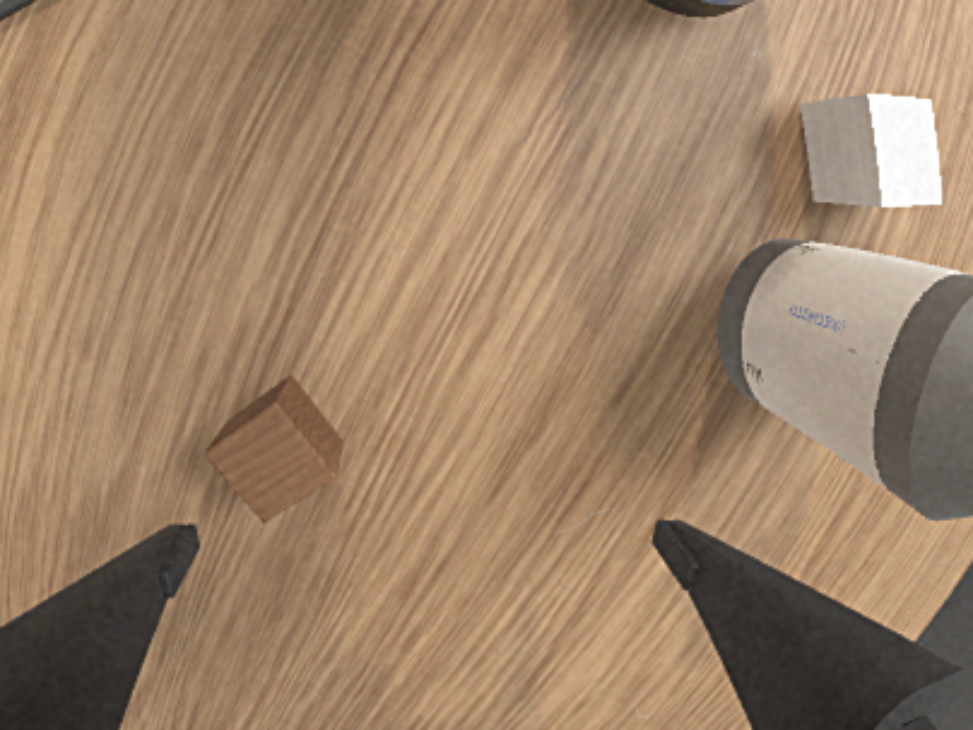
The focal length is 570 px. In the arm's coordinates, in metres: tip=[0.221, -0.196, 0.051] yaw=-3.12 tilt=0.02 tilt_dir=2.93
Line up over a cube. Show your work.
Cube: at (278, 449)
Where the gripper would land: (414, 406)
Offset right in the image: about -0.037 m
Offset up in the image: about -0.002 m
Image right, in the arm's axes = (cos(yaw), sin(yaw)) = (cos(-3.12), sin(-3.12)) = (-1.000, -0.022)
Image up, in the arm's axes = (-sin(yaw), cos(yaw)) = (0.022, -1.000)
Move = offset right * image right + offset up * image up = -0.037 * (-1.000, -0.022) + (-0.002) * (0.022, -1.000) = (0.037, 0.003) m
Goal = tip + move = (0.221, -0.196) + (0.037, 0.003) = (0.258, -0.193) m
Length of the move = sqrt(0.037^2 + 0.003^2) = 0.037 m
Lined up to begin with (within 0.02 m)? 0.037 >= 0.02, so no
